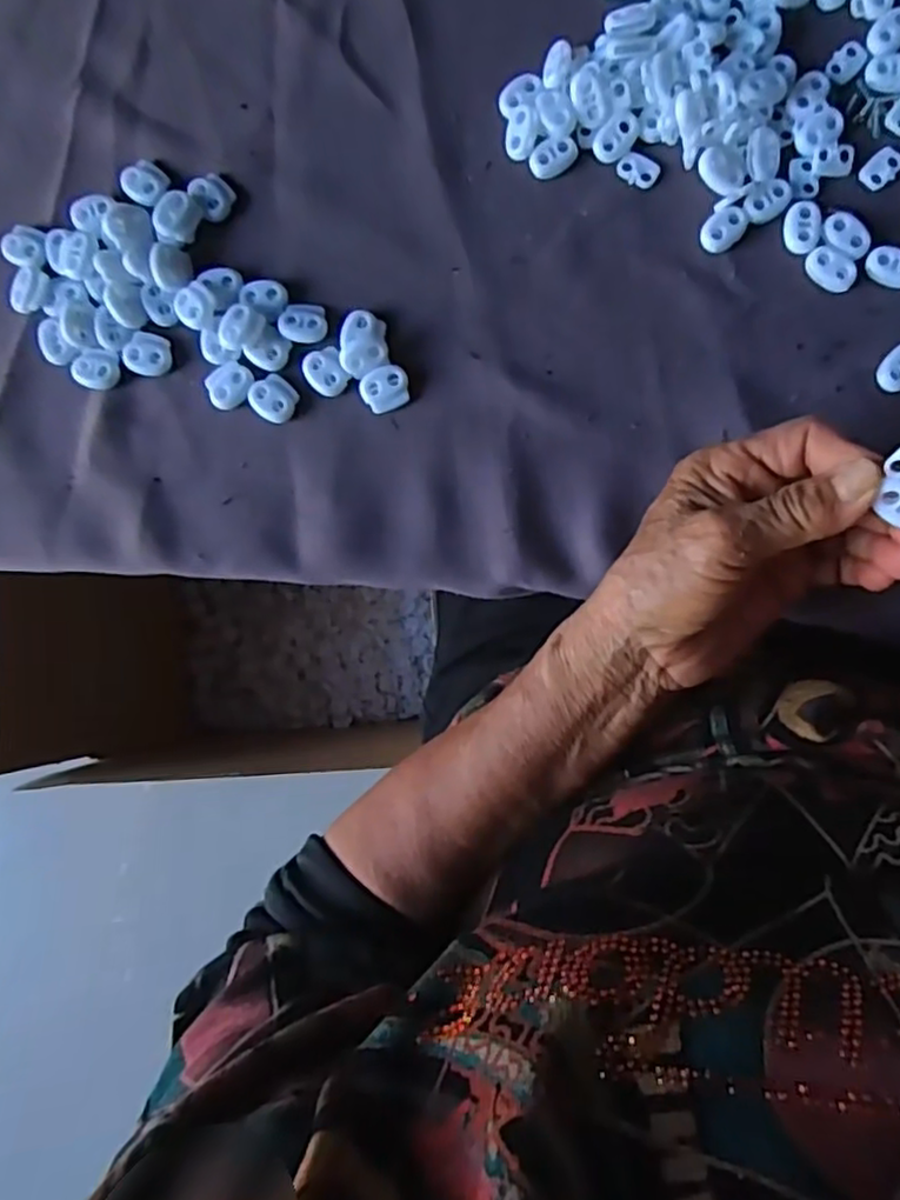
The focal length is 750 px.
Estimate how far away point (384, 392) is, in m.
0.335
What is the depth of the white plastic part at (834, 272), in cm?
32.6
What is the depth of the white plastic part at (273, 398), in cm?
34.0
